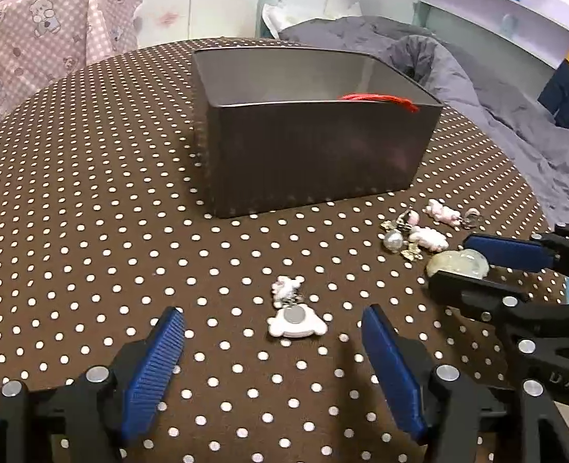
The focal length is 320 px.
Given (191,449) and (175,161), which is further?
(175,161)

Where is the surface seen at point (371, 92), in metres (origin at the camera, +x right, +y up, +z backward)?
(0.070, 0.110, -0.231)

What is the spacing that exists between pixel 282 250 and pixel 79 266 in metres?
0.10

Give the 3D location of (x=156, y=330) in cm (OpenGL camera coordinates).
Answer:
(-4.0, -3.2, -9.2)

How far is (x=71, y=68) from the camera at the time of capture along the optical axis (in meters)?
0.68

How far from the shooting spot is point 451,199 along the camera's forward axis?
21.4 cm

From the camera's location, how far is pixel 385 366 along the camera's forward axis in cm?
8.8

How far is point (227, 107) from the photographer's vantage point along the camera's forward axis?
0.12m

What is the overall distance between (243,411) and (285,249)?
83 mm

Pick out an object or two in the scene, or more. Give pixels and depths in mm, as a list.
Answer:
- grey box (311, 167): 166 mm
- white charm (296, 321): 131 mm

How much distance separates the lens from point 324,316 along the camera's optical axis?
5.49 inches

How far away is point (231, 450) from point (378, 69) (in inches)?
10.02

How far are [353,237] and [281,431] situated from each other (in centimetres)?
10.9

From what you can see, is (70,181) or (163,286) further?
(70,181)

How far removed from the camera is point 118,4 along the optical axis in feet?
2.85

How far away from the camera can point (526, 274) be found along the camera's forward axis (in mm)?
172

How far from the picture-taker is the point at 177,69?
31.6 cm

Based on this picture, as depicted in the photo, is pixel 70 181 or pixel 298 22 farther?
pixel 298 22
